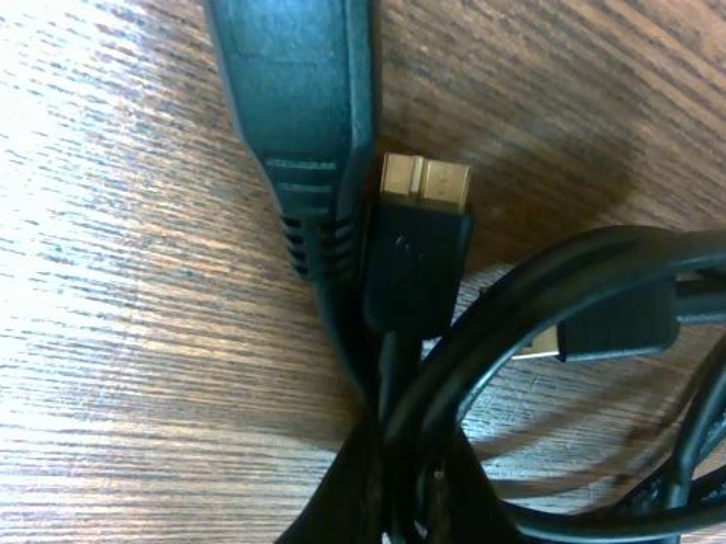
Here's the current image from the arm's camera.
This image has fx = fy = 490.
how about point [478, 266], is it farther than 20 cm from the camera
no
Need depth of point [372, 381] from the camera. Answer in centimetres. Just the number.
8.7
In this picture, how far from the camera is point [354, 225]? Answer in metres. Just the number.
0.065
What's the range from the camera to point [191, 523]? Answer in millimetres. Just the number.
97
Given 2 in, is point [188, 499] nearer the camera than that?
no
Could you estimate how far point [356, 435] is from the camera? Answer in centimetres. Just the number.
8.4
